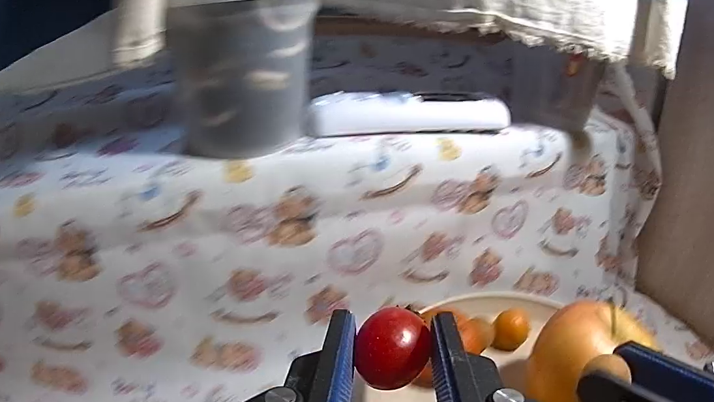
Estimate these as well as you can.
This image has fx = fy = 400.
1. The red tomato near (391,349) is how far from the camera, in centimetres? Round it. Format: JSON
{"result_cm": 11}
